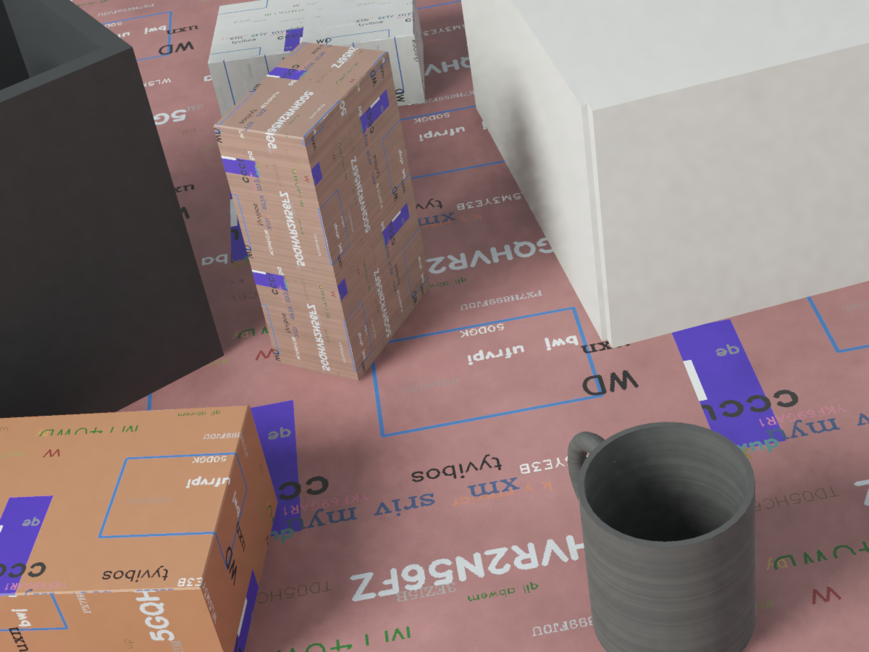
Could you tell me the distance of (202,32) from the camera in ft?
4.279

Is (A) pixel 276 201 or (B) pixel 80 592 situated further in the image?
(A) pixel 276 201

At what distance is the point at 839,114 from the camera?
0.824 m

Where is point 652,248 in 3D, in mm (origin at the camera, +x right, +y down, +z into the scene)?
(126, -45, 849)

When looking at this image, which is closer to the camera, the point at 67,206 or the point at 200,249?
the point at 67,206

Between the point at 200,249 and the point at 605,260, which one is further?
the point at 200,249

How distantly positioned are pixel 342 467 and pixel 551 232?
0.230m

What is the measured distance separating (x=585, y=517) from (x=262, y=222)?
0.287m

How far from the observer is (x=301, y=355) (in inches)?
35.61

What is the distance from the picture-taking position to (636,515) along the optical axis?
0.730 meters

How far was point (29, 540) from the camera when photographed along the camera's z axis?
0.719m

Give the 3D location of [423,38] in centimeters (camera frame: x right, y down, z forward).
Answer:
(-0.9, -24.3, 123.7)

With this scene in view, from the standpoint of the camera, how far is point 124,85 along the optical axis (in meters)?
0.807

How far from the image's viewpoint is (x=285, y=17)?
1167 millimetres

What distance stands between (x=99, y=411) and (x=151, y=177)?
15.4cm

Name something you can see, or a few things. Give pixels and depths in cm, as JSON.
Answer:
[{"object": "mug", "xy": [667, 505], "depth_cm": 72.8}]

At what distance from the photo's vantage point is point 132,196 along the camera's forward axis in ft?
2.764

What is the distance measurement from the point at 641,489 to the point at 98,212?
346 mm
